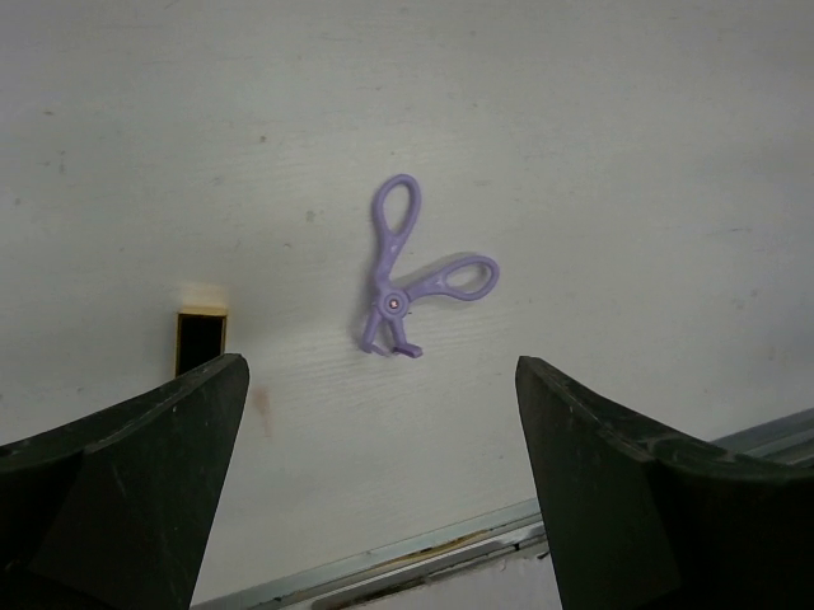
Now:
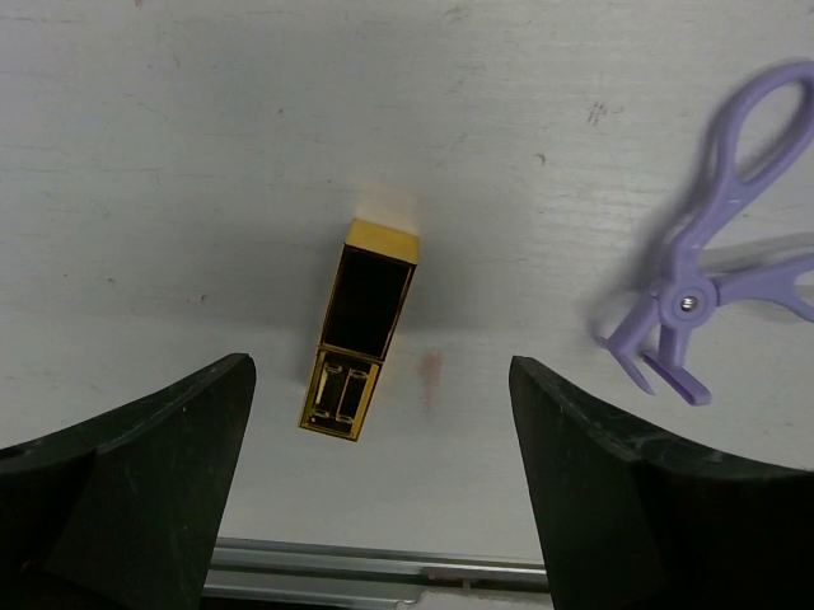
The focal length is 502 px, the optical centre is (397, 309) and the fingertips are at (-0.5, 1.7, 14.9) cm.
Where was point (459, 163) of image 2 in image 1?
[240, 257]
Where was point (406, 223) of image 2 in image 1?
[216, 300]
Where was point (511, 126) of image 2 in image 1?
[266, 232]
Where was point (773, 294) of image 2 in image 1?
[437, 289]
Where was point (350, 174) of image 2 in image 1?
[173, 278]
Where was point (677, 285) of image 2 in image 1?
[383, 295]
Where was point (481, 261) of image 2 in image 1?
[271, 314]
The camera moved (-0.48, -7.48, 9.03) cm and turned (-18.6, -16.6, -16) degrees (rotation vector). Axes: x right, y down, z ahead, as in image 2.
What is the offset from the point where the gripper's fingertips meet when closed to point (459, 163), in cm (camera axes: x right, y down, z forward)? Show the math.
In image 1: (240, 257)
Lens distortion: small
Corrected for the turn = (240, 257) rotated by (18.6, 16.6, 16) degrees = (427, 63)
Shift in y = 63 - 163 = -100 px
Pixels from centre = 63 - 309 = -246 px
Depth = (focal length * move down - pixels from centre * move ahead) / shift = (502 * (-7.48) - (-246) * 9.03) / (-100) = (-3754.96 - (-2221.38)) / (-100) = -1533.58 / (-100) = 15.3 cm
Right of the camera = (x - centre x) * depth / focal length = (459 - 397) * 15.3 / 502 = 1.9 cm
Down from the camera = (y - centre y) * depth / focal length = (163 - 309) * 15.3 / 502 = -4.4 cm
From the fingertips = (right, down, depth) - fingertips = (1.9, -4.4, 15.3) - (-0.5, 1.7, 14.9) = (2.4, -6.1, 0.4) cm
Is that point where the fingertips would close? no
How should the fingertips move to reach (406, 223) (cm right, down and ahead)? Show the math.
In image 1: (216, 300)
Lens distortion: small
Corrected for the turn = (216, 300) rotated by (18.6, 16.6, 16) degrees = (394, 105)
Shift in y = 105 - 223 = -118 px
Pixels from centre = 105 - 309 = -204 px
Depth = (focal length * move down - pixels from centre * move ahead) / shift = (502 * (-7.48) - (-204) * 9.03) / (-118) = (-3754.96 - (-1842.12)) / (-118) = -1912.84 / (-118) = 16.2 cm
Right of the camera = (x - centre x) * depth / focal length = (406 - 397) * 16.2 / 502 = 0.3 cm
Down from the camera = (y - centre y) * depth / focal length = (223 - 309) * 16.2 / 502 = -2.8 cm
From the fingertips = (right, down, depth) - fingertips = (0.3, -2.8, 16.2) - (-0.5, 1.7, 14.9) = (0.8, -4.5, 1.3) cm
Is that point where the fingertips would close? no
